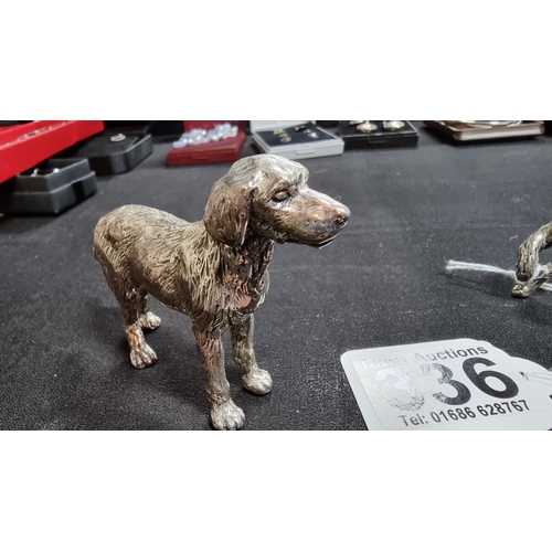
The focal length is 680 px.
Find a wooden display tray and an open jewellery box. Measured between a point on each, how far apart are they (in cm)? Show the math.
Wooden display tray: pixel (485, 131), depth ≈ 58.5 cm
Open jewellery box: pixel (295, 139), depth ≈ 57.4 cm
Gap across the image ≈ 16.5 cm
Depth gap = 58.5 − 57.4 = 1.1 cm
Distance = √(gap across the image² + depth gap²) = √(16.5² + 1.1²) = 16.5 cm
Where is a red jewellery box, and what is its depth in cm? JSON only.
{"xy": [209, 149], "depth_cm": 58.1}
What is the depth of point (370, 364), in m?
0.374
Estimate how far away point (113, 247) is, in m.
0.354
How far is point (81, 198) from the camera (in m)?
0.529
